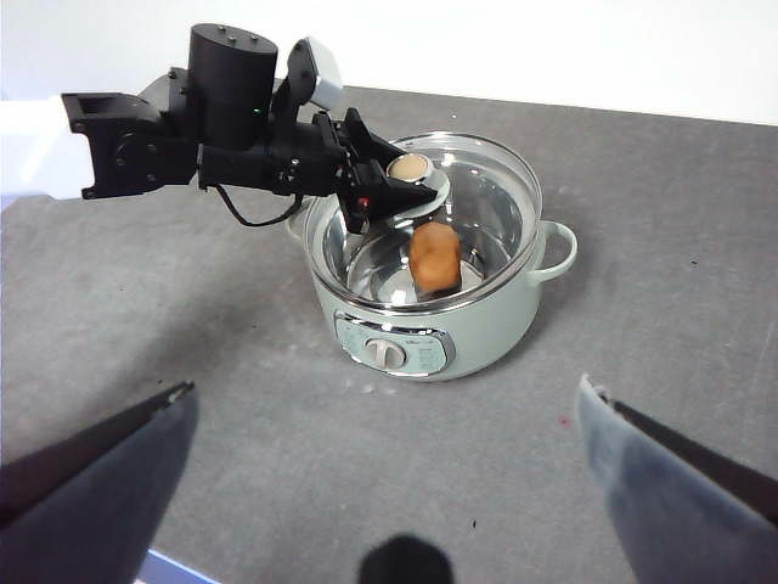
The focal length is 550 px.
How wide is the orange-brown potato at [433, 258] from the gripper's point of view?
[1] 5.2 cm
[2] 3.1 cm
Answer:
1
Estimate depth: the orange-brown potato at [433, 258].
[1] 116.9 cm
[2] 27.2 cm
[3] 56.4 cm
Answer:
3
